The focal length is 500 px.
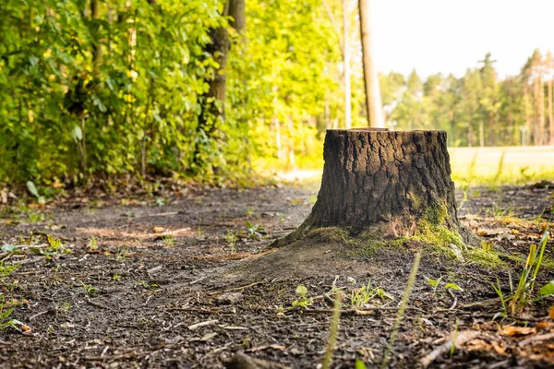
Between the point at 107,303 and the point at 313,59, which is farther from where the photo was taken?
the point at 313,59

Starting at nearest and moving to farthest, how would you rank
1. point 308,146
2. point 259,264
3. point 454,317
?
point 454,317 → point 259,264 → point 308,146

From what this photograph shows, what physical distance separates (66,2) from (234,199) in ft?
11.7

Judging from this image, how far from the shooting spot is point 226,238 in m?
4.35

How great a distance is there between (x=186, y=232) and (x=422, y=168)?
2699 millimetres

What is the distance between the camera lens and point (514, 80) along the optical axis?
79562 millimetres

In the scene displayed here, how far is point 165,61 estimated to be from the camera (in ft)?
24.7

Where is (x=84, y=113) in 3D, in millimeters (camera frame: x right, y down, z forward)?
(-2925, -1073, 7527)

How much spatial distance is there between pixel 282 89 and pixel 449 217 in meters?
17.7

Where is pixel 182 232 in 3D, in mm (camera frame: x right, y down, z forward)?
(-925, 474, 4844)

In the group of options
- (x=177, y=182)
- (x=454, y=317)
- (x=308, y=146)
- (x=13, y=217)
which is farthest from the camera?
(x=308, y=146)

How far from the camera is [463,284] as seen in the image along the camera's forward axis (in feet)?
7.84

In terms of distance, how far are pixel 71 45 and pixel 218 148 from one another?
10.2 ft

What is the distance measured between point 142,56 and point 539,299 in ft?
22.0

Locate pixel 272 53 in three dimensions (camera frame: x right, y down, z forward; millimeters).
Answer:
(-150, -4726, 17922)

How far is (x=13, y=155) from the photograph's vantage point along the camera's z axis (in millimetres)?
7098

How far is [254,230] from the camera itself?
4.46 m

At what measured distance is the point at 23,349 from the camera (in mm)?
2104

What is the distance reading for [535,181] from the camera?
7973 millimetres

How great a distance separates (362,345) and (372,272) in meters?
0.75

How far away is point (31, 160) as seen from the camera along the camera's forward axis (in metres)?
7.20

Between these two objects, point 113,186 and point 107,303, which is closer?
point 107,303
